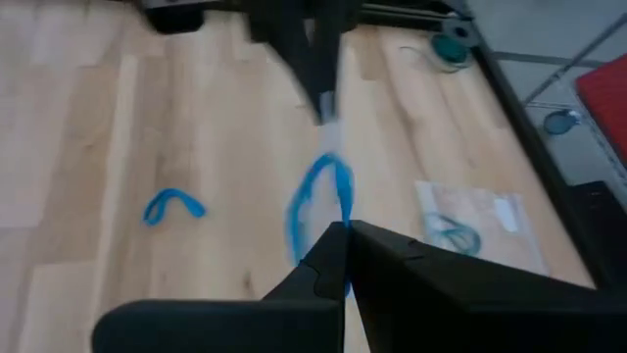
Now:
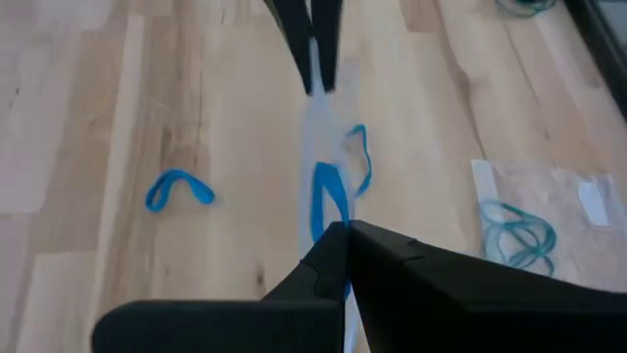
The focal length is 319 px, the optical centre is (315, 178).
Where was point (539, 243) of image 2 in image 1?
[469, 246]
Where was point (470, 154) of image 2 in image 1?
[414, 176]
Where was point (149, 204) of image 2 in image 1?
[146, 218]
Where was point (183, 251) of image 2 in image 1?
[178, 259]
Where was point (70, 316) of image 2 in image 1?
[70, 321]
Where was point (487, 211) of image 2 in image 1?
[430, 221]
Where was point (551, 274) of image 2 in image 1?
hidden
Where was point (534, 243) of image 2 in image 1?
[465, 246]
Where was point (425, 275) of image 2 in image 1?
on the gripper
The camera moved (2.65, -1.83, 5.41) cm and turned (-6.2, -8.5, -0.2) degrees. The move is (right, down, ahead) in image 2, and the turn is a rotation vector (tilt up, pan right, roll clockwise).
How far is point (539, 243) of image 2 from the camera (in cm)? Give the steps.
Same point in image 1: (469, 246)
Lens distortion: small
Corrected for the turn = (469, 246) rotated by (6.2, 8.5, 0.2) degrees = (529, 216)
Disparity in y = 216 - 243 = -27 px
Pixels from centre = 216 - 178 = 38 px
Depth = (focal length * move down - pixels from centre * move ahead) / disparity = (319 * (-1.83) - 38 * 5.41) / (-27) = (-583.77 - 205.58) / (-27) = -789.35 / (-27) = 29.2 cm
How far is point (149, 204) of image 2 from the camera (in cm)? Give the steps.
Same point in image 1: (146, 218)
Lens distortion: small
Corrected for the turn = (146, 218) rotated by (6.2, 8.5, 0.2) degrees = (203, 181)
Disparity in x = 203 - 149 = 54 px
Pixels from centre = 203 - 315 = -112 px
Depth = (focal length * move right - pixels from centre * move ahead) / disparity = (319 * 2.65 - (-112) * 5.41) / 54 = (845.35 - (-605.92)) / 54 = 1451.27 / 54 = 26.9 cm
